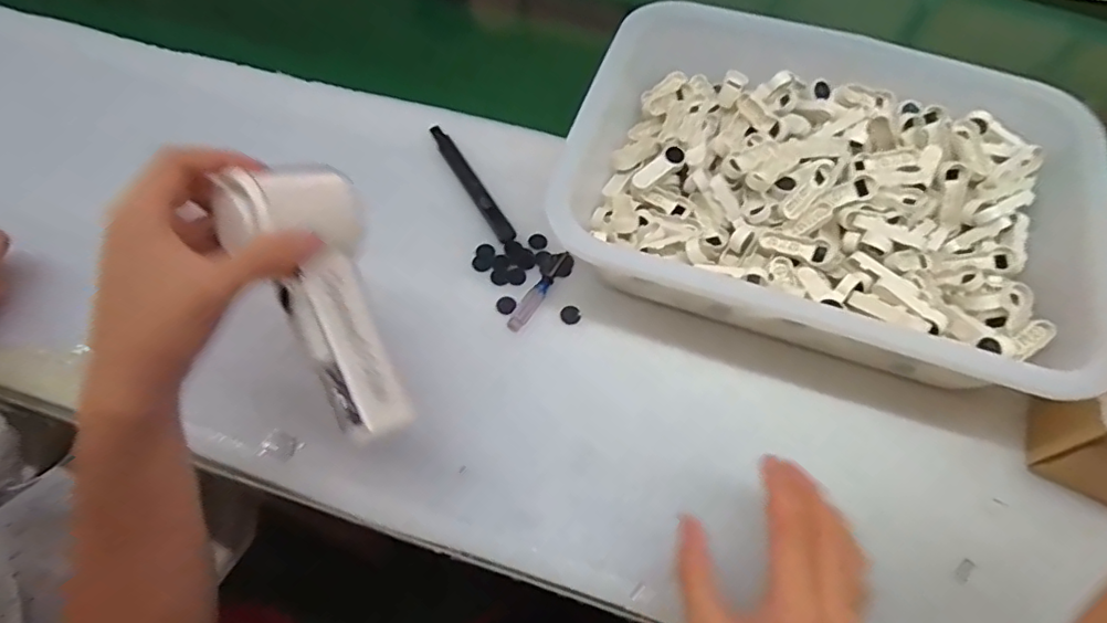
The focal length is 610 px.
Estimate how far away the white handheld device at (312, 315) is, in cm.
32.2
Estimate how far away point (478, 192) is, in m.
0.502
